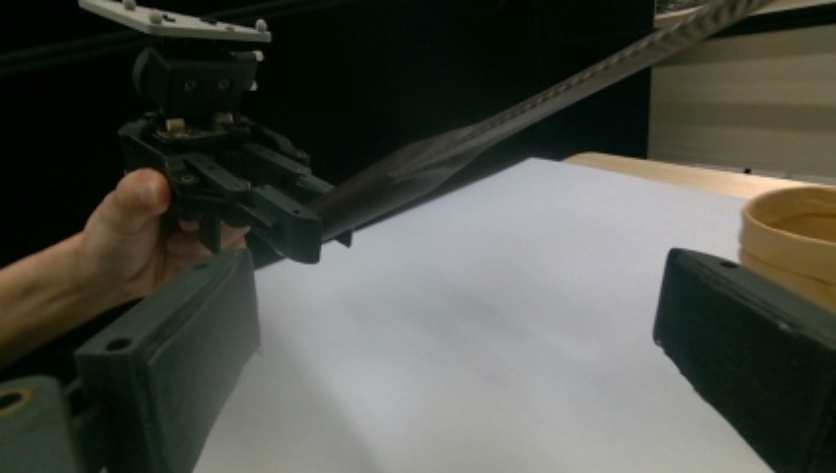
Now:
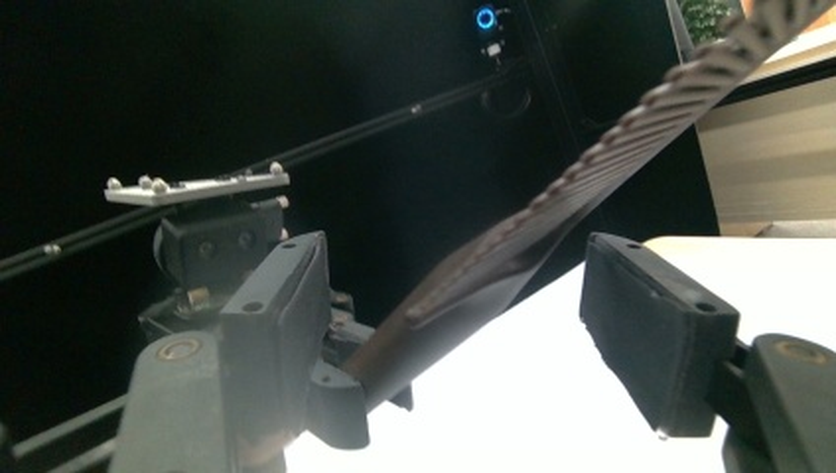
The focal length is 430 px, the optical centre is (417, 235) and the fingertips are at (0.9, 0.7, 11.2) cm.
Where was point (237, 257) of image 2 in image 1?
[215, 98]
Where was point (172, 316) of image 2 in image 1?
[152, 137]
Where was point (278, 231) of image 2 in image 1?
[250, 83]
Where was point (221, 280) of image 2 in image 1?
[198, 117]
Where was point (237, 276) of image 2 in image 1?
[210, 115]
